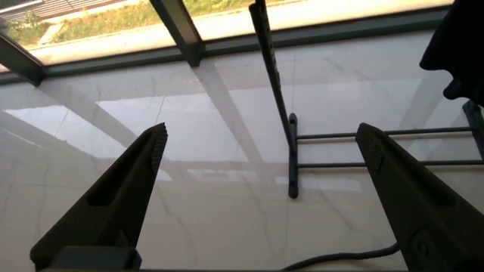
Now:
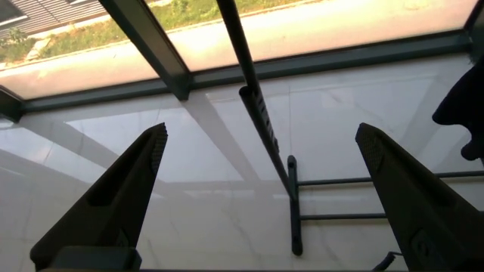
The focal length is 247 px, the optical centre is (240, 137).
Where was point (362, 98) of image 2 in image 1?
[364, 65]
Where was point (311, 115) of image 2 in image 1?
[315, 80]
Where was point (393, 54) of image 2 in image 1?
[395, 26]
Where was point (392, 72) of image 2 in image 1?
[392, 43]
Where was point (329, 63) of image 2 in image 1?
[334, 34]
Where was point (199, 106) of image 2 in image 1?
[208, 72]
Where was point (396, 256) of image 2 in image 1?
hidden
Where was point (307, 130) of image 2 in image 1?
[311, 92]
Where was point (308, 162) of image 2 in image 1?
[308, 119]
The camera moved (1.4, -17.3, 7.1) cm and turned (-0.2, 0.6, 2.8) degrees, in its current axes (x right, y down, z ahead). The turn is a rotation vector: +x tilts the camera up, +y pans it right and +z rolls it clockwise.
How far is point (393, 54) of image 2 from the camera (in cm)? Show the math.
Match in image 1: (395, 26)
Lens distortion: small
Without the rotation = (395, 26) rotated by (0.2, -0.6, -2.8) degrees = (386, 18)
Disparity in y = 18 - 54 = -36 px
Pixels from centre = 18 - 137 = -119 px
Depth = (focal length × move down - pixels from centre × move ahead) / disparity = (247 × (-17.3) - (-119) × 7.1) / (-36) = (-4273.1 - (-844.9)) / (-36) = -3428.2 / (-36) = 95.2 cm
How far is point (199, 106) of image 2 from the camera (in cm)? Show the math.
Match in image 1: (208, 72)
Lens distortion: small
Without the rotation = (208, 72) rotated by (0.2, -0.6, -2.8) degrees = (202, 73)
Disparity in y = 73 - 106 = -33 px
Pixels from centre = 73 - 137 = -64 px
Depth = (focal length × move down - pixels from centre × move ahead) / disparity = (247 × (-17.3) - (-64) × 7.1) / (-33) = (-4273.1 - (-454.4)) / (-33) = -3818.7 / (-33) = 115.7 cm
